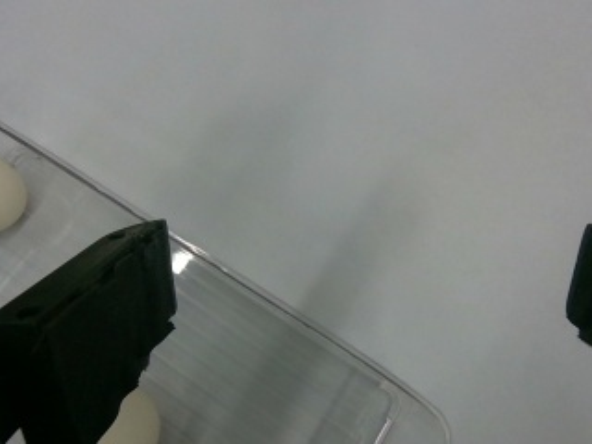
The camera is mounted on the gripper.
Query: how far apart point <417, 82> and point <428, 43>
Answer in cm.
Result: The distance is about 2.9 cm.
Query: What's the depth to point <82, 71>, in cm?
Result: 25.2 cm, roughly.
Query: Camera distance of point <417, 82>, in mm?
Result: Close to 239 mm.
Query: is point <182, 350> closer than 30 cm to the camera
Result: yes
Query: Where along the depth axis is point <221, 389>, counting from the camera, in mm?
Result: 203 mm.
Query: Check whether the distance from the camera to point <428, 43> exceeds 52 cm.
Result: no
